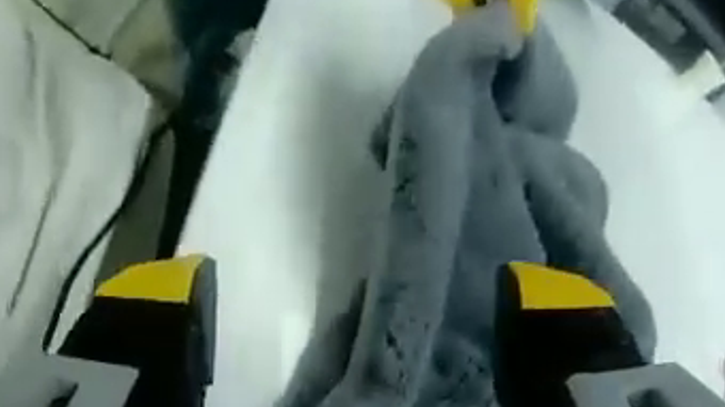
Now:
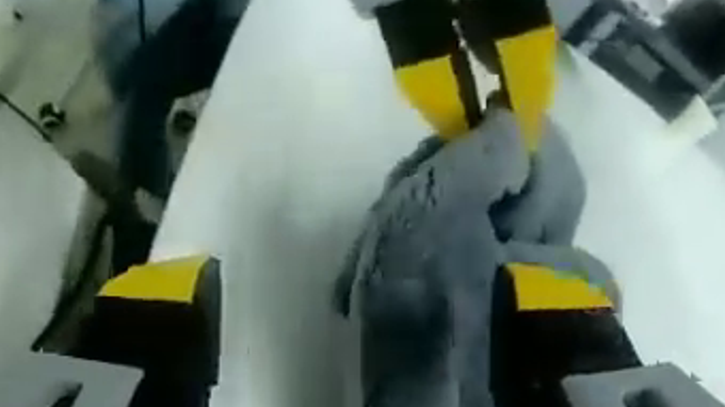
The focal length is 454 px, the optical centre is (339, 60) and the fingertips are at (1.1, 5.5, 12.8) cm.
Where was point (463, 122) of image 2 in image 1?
[471, 2]
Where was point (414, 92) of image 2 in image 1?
out of view
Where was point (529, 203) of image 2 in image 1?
[527, 87]
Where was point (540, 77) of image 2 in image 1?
out of view
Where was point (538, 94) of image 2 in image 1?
out of view
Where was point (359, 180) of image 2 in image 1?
[395, 54]
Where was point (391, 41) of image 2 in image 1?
out of view
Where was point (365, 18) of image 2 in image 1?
out of view
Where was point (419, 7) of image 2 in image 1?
out of view
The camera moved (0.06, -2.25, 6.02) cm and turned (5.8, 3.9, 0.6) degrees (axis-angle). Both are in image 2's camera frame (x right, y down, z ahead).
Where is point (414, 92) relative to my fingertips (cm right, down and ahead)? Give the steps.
Same point in image 1: out of view, so can't triangulate
Depth by eye ≈ 15.9 cm
Right of the camera = (x - centre x) · depth / focal length = (414 - 339) · 15.9 / 454 = 2.6 cm
Down from the camera = (y - centre y) · depth / focal length = (92 - 60) · 15.9 / 454 = 1.1 cm
Offset = (right, down, depth) - fingertips = (2.6, 1.1, 15.9) - (1.1, 5.5, 12.8) = (1.5, -4.4, 3.1) cm
Between the fingers? no
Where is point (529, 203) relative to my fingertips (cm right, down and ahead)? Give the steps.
Same point in image 1: (527, 87)
Lens distortion: too large to triangulate
Depth by eye ≈ 15.6 cm
Right of the camera ≈ 7.2 cm
Down from the camera ≈ 5.5 cm
Offset = (right, down, depth) - fingertips = (7.2, 5.5, 15.6) - (1.1, 5.5, 12.8) = (6.1, 0.0, 2.8) cm
Between the fingers? no
